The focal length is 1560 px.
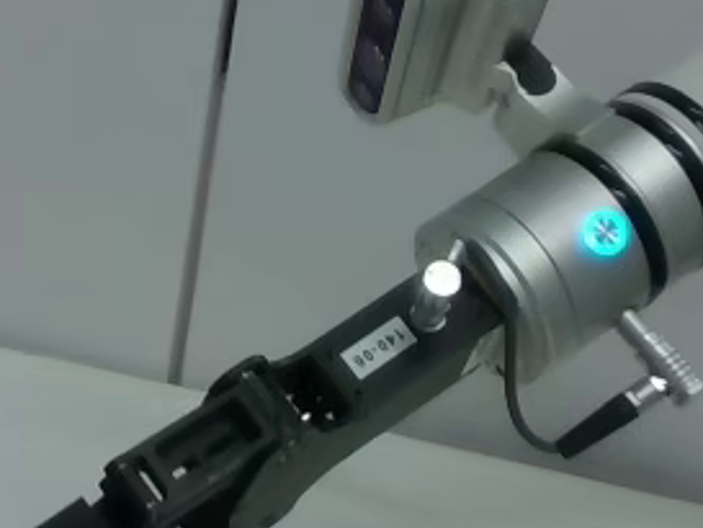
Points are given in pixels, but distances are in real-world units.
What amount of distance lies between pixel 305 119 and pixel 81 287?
0.486ft

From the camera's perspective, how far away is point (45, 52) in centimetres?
78.5

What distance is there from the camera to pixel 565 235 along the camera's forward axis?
47.8cm

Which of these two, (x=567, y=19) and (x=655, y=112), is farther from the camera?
(x=567, y=19)

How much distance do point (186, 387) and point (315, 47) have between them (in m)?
0.185

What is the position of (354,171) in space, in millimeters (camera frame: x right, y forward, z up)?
(1, 770, 45)

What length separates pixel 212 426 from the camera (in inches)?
18.06

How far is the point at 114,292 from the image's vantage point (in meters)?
0.803

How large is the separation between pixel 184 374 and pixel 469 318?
351 millimetres

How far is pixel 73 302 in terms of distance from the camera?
0.808m

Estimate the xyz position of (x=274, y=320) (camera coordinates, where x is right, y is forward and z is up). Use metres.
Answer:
(-0.039, 0.792, -0.029)

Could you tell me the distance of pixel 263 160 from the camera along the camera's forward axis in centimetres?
77.6

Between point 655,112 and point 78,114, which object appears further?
point 78,114

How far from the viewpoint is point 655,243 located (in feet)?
1.588

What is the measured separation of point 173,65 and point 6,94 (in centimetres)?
9.1

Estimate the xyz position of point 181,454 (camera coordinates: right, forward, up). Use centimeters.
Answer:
(-4.9, 45.2, -5.6)

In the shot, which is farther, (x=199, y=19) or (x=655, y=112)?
(x=199, y=19)

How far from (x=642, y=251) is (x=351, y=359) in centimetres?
9.5

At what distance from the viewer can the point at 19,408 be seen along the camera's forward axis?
713 millimetres

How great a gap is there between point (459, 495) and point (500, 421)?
0.266 ft

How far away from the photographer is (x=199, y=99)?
776mm
